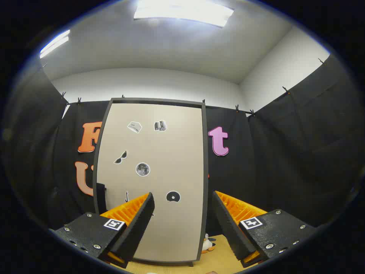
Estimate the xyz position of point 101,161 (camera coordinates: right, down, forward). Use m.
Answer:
(-0.277, 0.090, 0.350)

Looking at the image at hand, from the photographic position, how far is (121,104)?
43.8 cm

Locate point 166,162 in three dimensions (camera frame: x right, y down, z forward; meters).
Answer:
(-0.051, 0.090, 0.380)

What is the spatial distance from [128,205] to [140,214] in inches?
0.77

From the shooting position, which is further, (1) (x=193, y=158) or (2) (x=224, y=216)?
(1) (x=193, y=158)

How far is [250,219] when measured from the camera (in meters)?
0.06

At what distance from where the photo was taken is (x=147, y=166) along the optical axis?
36.5 centimetres

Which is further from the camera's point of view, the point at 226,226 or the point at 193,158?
the point at 193,158

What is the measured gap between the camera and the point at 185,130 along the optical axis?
42.9 cm

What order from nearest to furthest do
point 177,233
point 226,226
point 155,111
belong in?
point 226,226 → point 177,233 → point 155,111

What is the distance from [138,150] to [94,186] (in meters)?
0.22

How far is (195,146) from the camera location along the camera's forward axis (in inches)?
16.21

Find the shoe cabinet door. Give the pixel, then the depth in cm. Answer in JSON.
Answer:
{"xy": [151, 179], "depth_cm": 35.3}

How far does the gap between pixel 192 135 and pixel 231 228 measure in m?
0.37

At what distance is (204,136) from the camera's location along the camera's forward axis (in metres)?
0.43

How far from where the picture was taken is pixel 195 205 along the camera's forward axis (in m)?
0.34

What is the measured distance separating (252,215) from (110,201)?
16.08 inches

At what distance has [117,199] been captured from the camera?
0.31 meters
